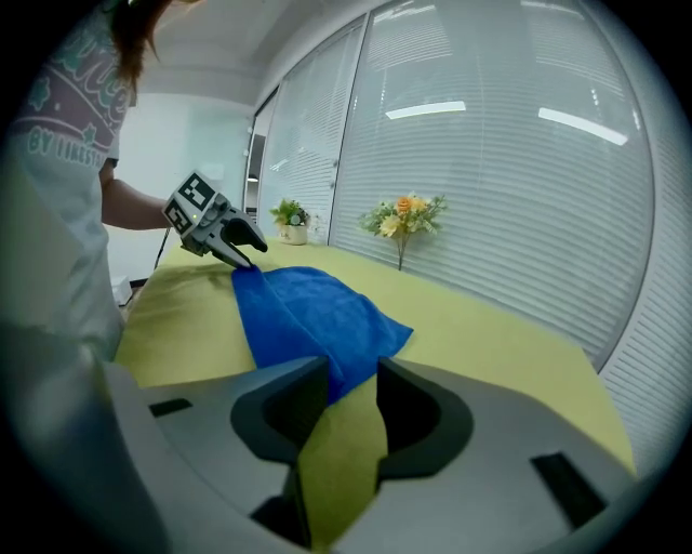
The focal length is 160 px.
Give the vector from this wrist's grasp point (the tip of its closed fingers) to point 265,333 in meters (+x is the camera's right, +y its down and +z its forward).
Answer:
(-0.080, 0.006, 0.048)

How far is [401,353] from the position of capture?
16.8 cm

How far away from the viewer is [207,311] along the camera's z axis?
6.80 inches

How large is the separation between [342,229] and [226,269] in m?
0.477

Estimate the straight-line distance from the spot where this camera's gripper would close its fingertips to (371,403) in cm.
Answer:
5.3

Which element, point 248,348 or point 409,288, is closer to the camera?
point 248,348

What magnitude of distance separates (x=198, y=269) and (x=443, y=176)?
661mm

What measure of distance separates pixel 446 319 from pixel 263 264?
40.7 centimetres

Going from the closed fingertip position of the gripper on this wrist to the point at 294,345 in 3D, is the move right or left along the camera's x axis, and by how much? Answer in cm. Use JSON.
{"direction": "left", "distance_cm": 4.5}

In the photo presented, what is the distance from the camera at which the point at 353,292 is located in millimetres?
282

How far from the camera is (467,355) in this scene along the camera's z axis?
170mm

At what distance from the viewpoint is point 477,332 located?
0.220m

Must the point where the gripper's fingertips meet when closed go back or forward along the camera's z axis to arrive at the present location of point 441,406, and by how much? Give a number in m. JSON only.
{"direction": "back", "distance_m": 0.059}

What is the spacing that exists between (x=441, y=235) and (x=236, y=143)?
8.725 feet

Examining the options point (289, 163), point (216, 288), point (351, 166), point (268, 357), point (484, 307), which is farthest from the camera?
point (289, 163)

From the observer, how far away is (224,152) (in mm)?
1481

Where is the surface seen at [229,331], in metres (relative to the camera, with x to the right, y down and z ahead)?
(-0.132, 0.060, 0.153)

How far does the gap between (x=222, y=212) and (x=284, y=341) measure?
0.901 ft

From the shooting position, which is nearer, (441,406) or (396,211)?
(441,406)

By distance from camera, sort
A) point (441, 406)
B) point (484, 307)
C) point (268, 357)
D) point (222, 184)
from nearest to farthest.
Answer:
1. point (441, 406)
2. point (268, 357)
3. point (484, 307)
4. point (222, 184)

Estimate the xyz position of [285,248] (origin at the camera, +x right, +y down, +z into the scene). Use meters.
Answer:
(-0.231, -0.107, 0.571)

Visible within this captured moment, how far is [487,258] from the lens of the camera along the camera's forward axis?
347 mm

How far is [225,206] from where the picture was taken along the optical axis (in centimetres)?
24.7

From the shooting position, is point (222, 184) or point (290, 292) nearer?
point (290, 292)

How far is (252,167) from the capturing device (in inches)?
70.93

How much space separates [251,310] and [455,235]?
491 millimetres

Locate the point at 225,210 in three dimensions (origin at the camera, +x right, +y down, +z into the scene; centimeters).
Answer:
(-23.7, -12.9, 25.7)
